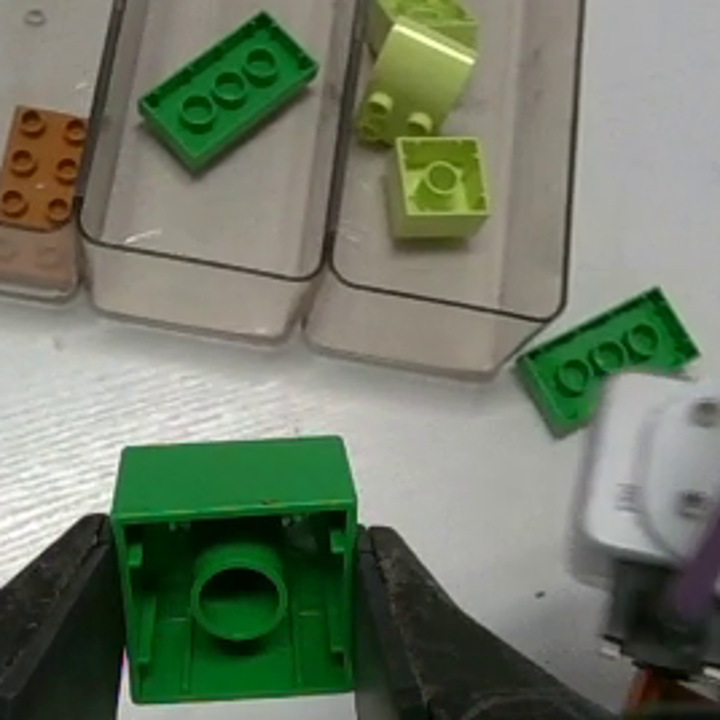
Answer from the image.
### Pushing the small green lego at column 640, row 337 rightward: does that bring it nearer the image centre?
no

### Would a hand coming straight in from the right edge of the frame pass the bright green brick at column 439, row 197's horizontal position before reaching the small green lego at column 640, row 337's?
no

